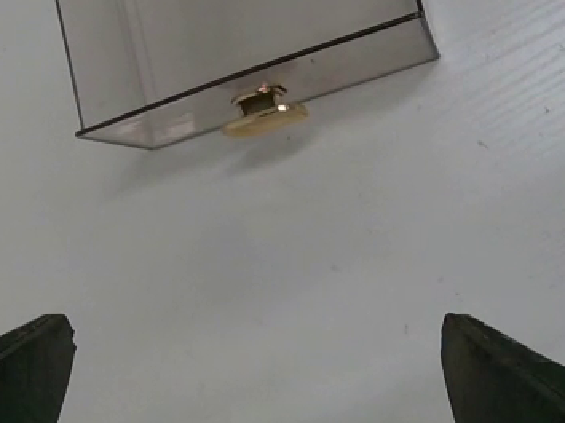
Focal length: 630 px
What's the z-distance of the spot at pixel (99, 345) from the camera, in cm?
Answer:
35.5 cm.
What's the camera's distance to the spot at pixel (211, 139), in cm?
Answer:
33.3 cm.
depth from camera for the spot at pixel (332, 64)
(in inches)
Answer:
10.5 in.
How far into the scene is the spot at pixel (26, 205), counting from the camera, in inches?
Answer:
14.7 in.
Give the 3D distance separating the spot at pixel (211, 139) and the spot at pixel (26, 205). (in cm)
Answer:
12.8 cm.
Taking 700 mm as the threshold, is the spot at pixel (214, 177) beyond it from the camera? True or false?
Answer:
False.
